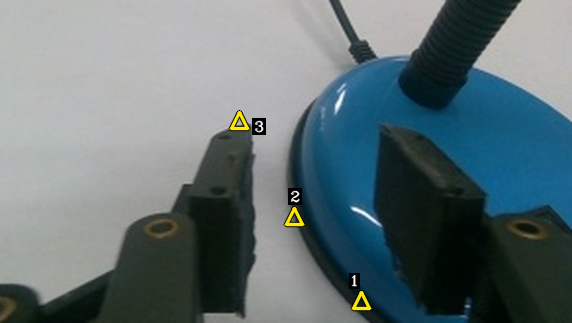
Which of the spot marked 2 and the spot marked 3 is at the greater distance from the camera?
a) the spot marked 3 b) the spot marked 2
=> a)
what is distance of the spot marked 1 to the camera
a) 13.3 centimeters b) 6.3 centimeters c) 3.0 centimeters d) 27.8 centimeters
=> a)
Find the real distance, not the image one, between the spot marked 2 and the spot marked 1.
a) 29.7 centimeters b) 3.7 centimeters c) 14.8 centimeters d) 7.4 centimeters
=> b)
